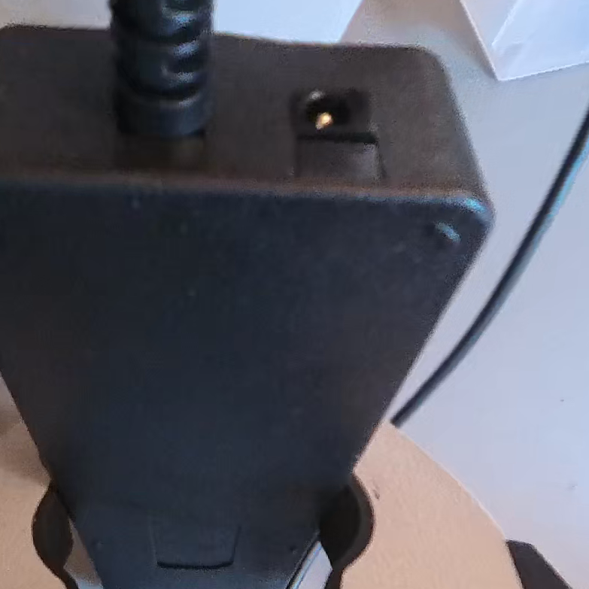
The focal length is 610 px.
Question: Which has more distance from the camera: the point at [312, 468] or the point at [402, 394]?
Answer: point at [402, 394]

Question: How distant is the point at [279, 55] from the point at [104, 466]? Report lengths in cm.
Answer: 5.6

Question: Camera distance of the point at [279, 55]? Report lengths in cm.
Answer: 6.3

